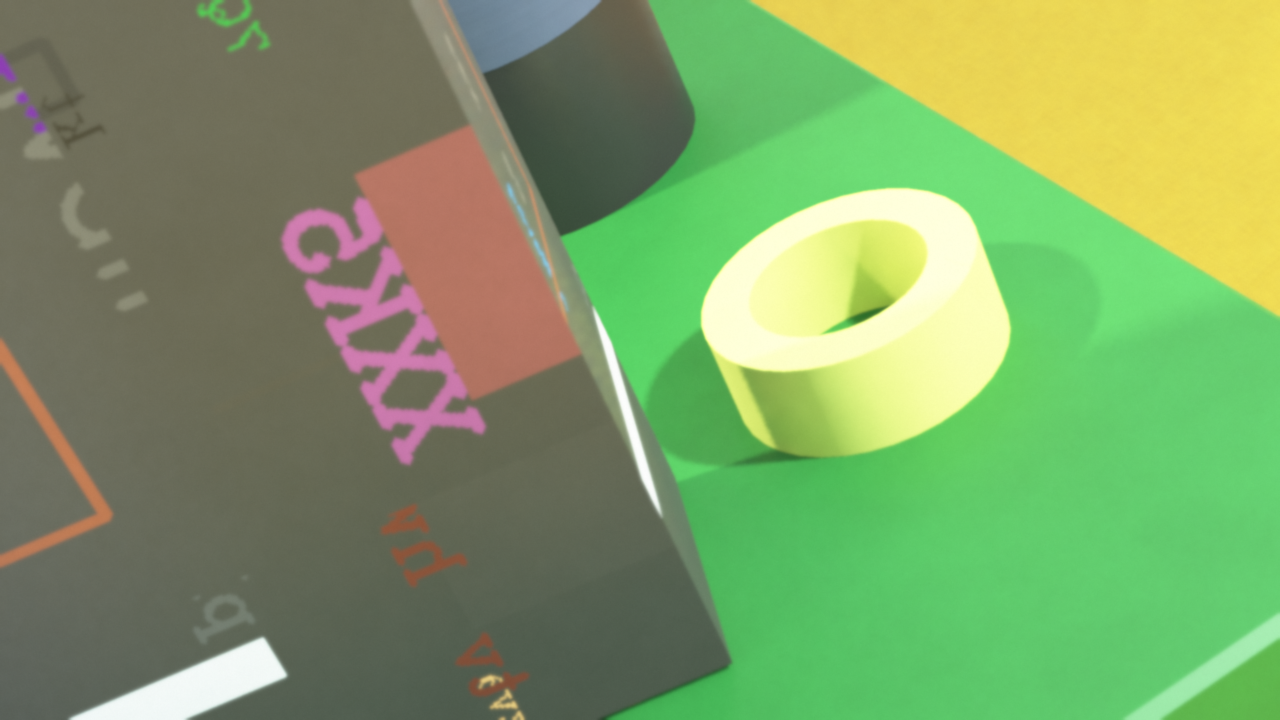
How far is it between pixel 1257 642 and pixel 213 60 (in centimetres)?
16.6

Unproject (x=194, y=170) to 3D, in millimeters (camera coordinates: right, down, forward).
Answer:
(-59, -25, 353)

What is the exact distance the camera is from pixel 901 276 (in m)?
0.467

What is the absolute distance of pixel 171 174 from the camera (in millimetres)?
353

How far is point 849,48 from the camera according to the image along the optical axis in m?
2.093

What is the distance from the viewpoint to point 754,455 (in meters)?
0.453

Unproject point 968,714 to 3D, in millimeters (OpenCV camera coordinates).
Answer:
(47, 51, 384)

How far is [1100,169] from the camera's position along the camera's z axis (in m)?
1.829

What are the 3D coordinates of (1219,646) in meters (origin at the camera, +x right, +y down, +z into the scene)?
(0.082, 0.040, 0.376)

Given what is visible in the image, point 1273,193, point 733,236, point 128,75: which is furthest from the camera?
point 1273,193

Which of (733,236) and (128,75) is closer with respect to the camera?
(128,75)

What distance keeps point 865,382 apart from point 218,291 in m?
0.118

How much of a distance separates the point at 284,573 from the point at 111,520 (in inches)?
1.05

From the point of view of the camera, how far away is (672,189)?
53.3 centimetres

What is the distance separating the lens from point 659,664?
40.9 cm

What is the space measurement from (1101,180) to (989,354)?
140.2 cm

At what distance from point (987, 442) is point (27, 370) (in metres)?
0.156

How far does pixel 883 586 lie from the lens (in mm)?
413

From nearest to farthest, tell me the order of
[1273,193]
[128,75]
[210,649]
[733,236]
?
1. [128,75]
2. [210,649]
3. [733,236]
4. [1273,193]

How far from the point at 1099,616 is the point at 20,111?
0.556ft

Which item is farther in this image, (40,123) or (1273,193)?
(1273,193)

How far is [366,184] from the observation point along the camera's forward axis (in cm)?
35.8
